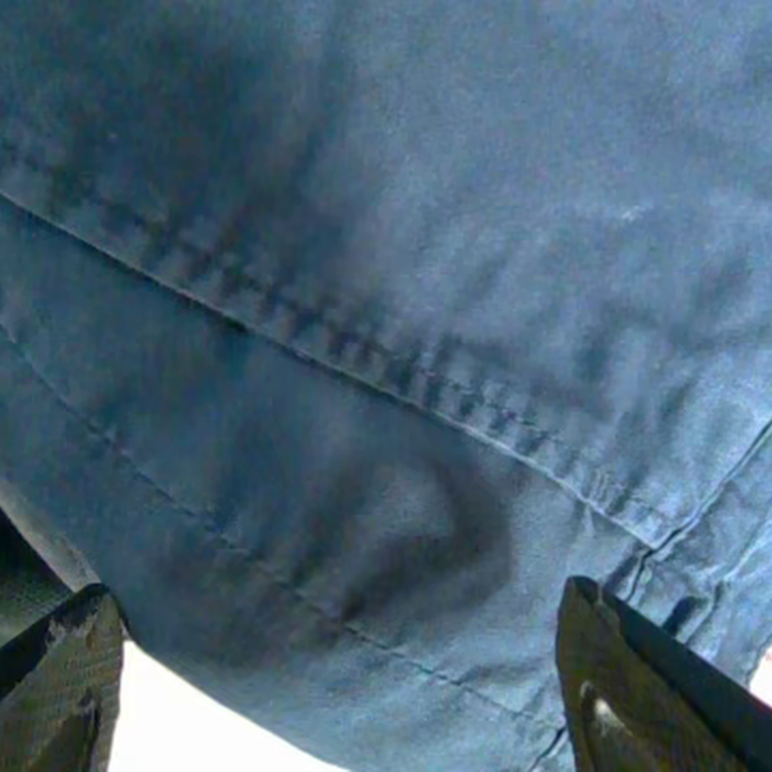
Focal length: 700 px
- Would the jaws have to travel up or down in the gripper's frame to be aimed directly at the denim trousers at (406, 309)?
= up
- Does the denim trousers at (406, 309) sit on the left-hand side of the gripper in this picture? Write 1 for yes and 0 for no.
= 0
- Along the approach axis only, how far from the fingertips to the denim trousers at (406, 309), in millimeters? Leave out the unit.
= 33
